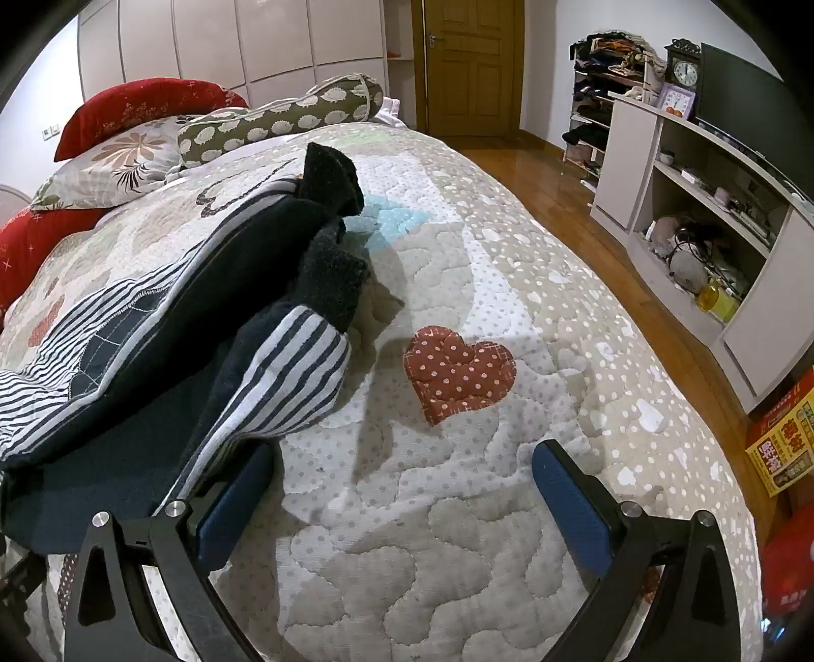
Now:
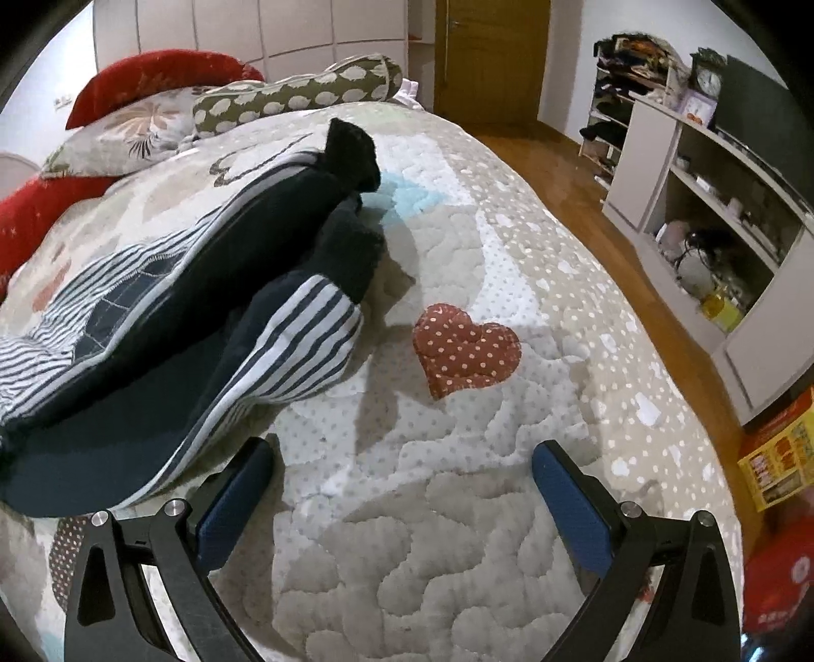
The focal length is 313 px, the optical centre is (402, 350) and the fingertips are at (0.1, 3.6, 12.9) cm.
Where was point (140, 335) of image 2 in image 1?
[131, 372]
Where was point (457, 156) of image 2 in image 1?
[440, 172]
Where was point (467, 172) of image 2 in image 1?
[451, 188]
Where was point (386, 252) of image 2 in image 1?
[373, 277]
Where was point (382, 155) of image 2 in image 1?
[366, 177]
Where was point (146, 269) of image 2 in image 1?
[136, 304]
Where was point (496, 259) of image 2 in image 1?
[485, 275]
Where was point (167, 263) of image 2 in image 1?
[155, 298]
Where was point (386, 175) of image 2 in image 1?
[370, 197]
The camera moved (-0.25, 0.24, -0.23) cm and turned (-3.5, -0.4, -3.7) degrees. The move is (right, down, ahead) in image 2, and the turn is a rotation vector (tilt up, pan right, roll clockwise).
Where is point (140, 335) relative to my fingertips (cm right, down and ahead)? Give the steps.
Match in image 1: (131, 372)
Lens distortion: too large to triangulate
Depth ≈ 8.8 cm
Right of the camera ≈ -9.9 cm
Down from the camera ≈ -0.6 cm
From the fingertips = (right, down, depth) - fingertips = (-9.9, -0.6, 8.8) - (0.1, 3.6, 12.9) = (-10.0, -4.2, -4.1) cm
If I closed now, would that point be between the fingertips? no
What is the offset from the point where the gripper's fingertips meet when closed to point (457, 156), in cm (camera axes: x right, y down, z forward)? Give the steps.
Match in image 1: (440, 172)
Lens distortion: too large to triangulate
Depth ≈ 23.2 cm
Right of the camera ≈ 4.7 cm
Down from the camera ≈ -17.0 cm
From the fingertips = (right, down, depth) - fingertips = (4.7, -17.0, 23.2) - (0.1, 3.6, 12.9) = (4.6, -20.6, 10.3) cm
If I closed now, would that point be between the fingertips? no
